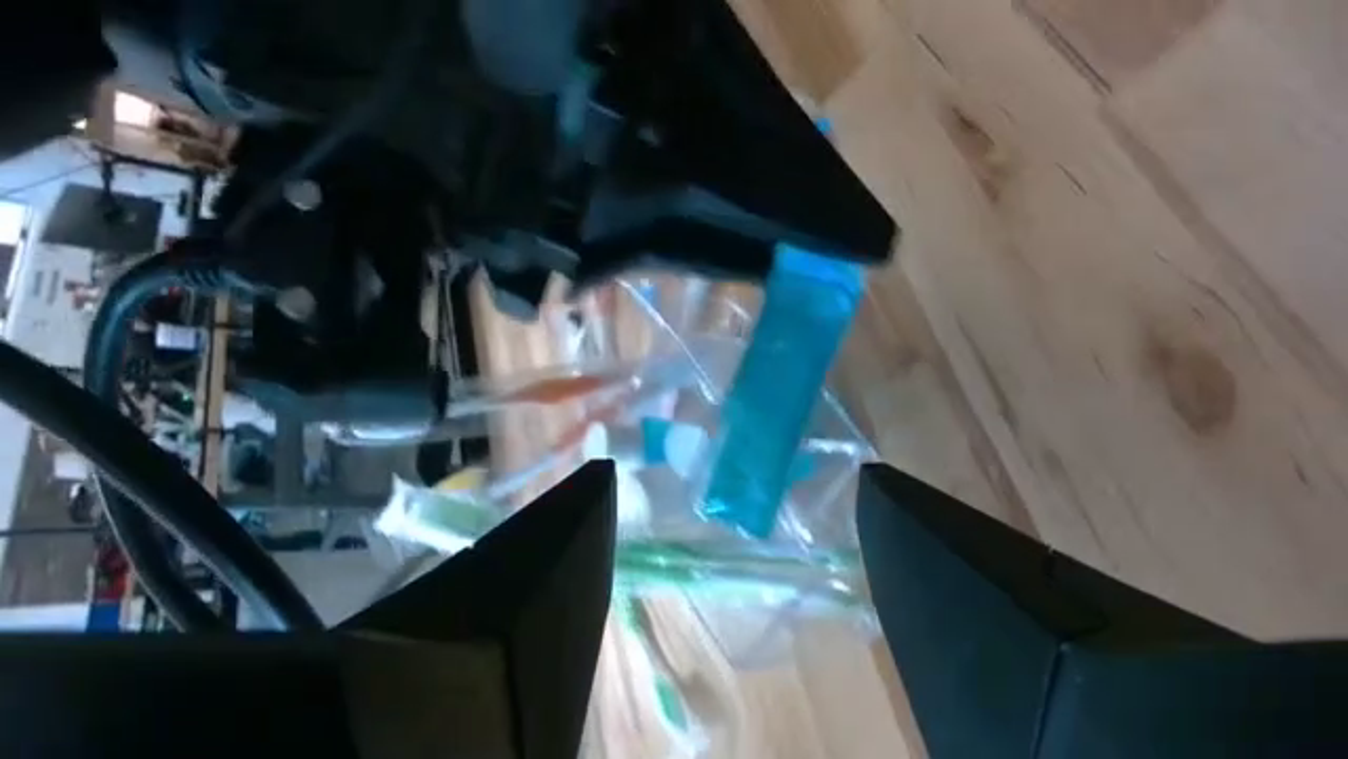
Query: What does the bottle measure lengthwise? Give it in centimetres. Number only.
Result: 6.7
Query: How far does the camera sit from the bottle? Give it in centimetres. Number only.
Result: 16.0
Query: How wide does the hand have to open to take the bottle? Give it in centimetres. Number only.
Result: 2.0
